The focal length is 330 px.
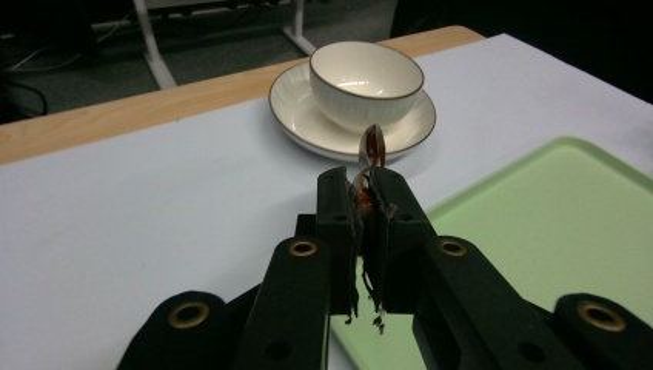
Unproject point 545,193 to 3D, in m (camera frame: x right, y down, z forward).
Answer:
(0.223, 0.009, 0.335)

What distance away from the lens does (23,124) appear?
35.9cm

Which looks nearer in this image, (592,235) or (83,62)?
(592,235)

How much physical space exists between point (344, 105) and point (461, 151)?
0.497 ft

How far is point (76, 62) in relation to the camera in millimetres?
1505

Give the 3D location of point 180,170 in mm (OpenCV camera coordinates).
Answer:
(-135, -13, 311)

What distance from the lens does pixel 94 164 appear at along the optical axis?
30.6cm

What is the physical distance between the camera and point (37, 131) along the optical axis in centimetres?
35.4

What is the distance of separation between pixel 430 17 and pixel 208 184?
4.802 feet

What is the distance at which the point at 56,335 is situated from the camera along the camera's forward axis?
20.7cm

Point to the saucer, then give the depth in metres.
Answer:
[298,104], 0.385 metres

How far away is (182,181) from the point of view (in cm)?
30.1

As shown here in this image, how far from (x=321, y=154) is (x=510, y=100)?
309mm

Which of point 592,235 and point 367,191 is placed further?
point 592,235

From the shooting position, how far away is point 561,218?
31.5 cm

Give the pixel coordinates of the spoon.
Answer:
(373, 147)

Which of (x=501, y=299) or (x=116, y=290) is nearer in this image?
(x=501, y=299)

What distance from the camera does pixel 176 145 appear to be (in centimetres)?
33.3

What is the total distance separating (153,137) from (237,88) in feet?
0.484
